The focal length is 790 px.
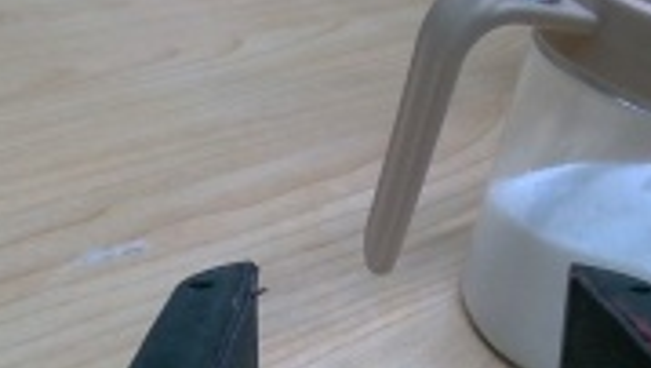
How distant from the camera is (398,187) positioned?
0.178 meters

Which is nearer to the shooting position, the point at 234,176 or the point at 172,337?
the point at 172,337

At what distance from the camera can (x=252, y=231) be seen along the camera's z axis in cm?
23.2

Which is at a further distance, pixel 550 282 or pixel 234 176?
pixel 234 176

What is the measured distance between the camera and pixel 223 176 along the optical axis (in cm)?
25.8

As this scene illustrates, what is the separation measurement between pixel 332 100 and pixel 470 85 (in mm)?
70

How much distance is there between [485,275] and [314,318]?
45 mm

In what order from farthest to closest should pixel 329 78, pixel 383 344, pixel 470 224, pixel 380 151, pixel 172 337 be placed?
pixel 329 78
pixel 380 151
pixel 470 224
pixel 383 344
pixel 172 337

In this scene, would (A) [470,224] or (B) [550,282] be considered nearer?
(B) [550,282]

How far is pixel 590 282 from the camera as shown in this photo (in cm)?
9.3

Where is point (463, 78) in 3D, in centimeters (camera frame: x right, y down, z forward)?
(6.2, -4.6, 36.0)

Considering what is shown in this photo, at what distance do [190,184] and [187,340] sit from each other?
0.568 ft

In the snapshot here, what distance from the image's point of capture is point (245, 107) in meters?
0.302

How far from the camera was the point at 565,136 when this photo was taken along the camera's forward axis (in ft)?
0.563

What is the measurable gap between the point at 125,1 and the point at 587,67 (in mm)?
272

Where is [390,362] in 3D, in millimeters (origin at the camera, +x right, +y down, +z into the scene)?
(16, 44, 191)

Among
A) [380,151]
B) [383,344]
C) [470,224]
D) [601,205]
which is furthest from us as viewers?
[380,151]

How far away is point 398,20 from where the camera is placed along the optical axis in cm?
41.7

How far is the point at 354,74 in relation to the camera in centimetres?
34.5

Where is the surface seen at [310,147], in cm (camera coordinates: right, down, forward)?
(-0.5, -1.2, 28.3)

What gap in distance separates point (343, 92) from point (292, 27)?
7.0cm

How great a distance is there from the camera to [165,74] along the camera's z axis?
1.040 ft

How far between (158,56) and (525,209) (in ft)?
0.640
